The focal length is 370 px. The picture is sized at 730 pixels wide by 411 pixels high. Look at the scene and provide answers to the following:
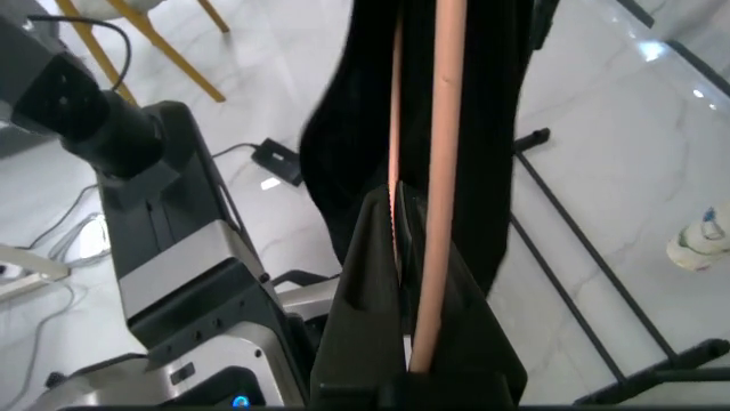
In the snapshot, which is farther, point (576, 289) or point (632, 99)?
point (632, 99)

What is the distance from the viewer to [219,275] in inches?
15.81

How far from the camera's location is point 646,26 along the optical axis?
1.363 meters

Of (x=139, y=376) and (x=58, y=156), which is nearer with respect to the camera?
(x=139, y=376)

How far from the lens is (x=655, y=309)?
0.977m

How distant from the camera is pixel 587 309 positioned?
100.0cm

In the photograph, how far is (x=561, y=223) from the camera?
1111 millimetres

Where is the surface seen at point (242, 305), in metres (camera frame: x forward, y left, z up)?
(0.401, 0.130, -0.107)

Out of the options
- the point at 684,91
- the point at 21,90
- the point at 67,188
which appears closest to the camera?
the point at 21,90

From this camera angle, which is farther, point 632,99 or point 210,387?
point 632,99

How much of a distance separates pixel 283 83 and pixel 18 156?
1202 millimetres

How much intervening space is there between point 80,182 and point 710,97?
2.295 meters

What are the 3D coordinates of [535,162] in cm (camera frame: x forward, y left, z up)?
(121.1, -57.1, 14.6)

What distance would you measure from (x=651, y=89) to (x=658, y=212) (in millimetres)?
479

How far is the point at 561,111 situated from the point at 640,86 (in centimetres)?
29.2

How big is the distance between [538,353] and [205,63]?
66.61 inches

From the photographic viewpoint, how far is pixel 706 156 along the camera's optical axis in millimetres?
1136

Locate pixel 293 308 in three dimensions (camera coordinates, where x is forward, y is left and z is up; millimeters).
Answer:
(840, 155, -231)

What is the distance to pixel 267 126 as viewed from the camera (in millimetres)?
1424

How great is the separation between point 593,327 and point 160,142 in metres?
1.092

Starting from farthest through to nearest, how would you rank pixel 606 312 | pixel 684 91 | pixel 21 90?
pixel 684 91
pixel 606 312
pixel 21 90

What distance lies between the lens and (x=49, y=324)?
1.201 m

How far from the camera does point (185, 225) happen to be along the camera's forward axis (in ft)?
1.404
